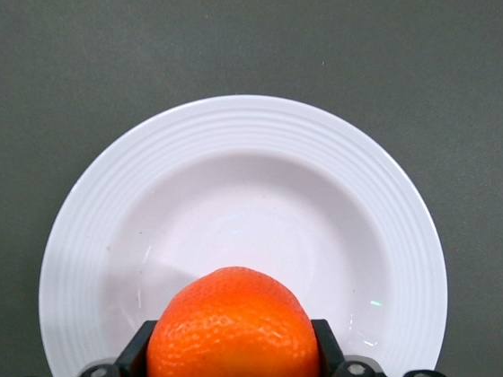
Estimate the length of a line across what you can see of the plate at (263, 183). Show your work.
True span ≈ 21.1 cm
Edge pixels: (48, 241), (437, 236)
Apparent span = √((437 − 48)² + (241 − 236)²) = 389 px
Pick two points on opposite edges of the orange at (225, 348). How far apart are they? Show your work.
True span ≈ 6.2 cm
Edge pixels: (147, 348), (316, 348)
Apparent span = 316 − 147 = 169 px
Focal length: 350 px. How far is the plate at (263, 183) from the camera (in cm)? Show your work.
Distance = focal length × true span ÷ apparent span = 350 × 21.1 ÷ 389 = 19.0 cm
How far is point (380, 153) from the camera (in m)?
0.191
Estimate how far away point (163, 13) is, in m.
0.220
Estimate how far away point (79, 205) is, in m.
0.185
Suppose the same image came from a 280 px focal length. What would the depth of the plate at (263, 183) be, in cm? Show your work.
Distance = focal length × true span ÷ apparent span = 280 × 21.1 ÷ 389 = 15.2 cm
